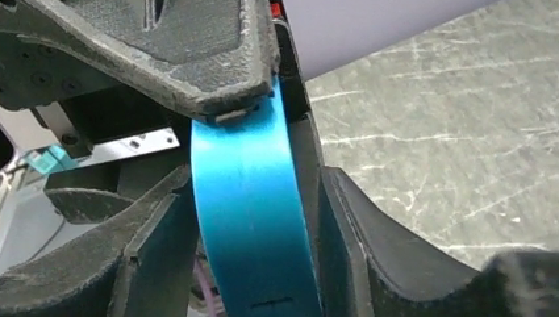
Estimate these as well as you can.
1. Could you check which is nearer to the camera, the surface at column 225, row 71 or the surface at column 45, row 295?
The surface at column 45, row 295.
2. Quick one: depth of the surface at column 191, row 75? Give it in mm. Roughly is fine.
102 millimetres.
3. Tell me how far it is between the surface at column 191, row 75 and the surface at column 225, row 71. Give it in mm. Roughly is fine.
7 millimetres.
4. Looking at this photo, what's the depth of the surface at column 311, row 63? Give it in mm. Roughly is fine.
804 millimetres.
